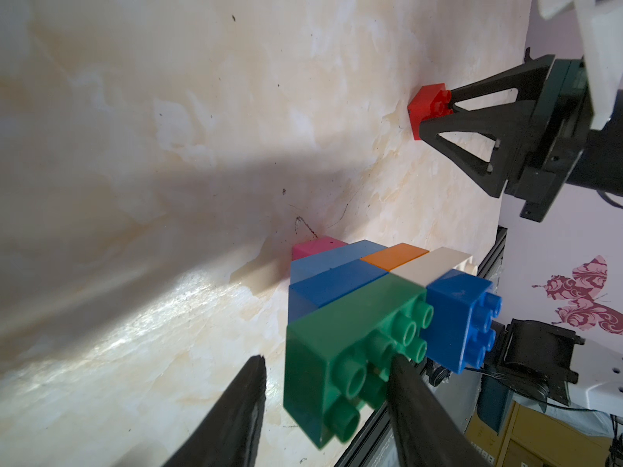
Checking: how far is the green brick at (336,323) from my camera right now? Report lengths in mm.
84 millimetres.
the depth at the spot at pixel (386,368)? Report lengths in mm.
82 millimetres.
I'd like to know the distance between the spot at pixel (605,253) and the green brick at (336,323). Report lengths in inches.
27.9 inches.
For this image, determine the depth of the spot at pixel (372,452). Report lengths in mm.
295 millimetres.
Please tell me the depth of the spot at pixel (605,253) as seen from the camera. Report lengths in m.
0.493 metres.
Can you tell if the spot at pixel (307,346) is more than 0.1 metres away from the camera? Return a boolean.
False
